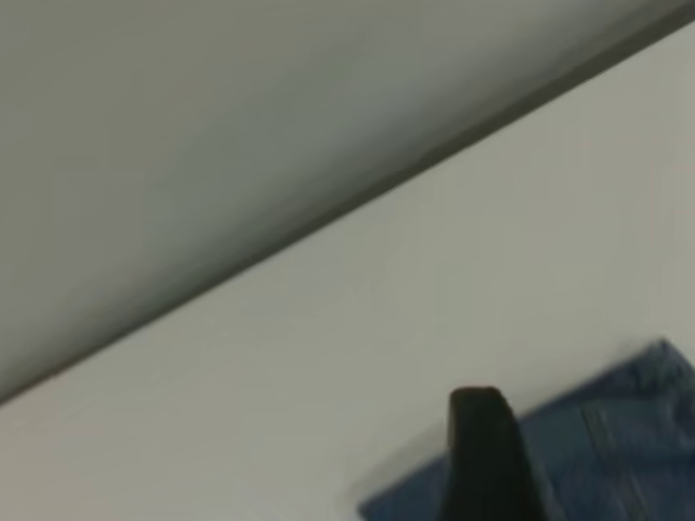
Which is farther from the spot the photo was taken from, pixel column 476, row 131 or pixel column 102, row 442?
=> Pixel column 476, row 131
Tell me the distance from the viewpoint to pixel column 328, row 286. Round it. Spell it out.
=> Seventy-eight centimetres
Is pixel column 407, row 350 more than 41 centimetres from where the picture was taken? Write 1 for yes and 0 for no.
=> 1
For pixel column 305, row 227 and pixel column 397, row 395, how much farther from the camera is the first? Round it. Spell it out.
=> Fourteen centimetres
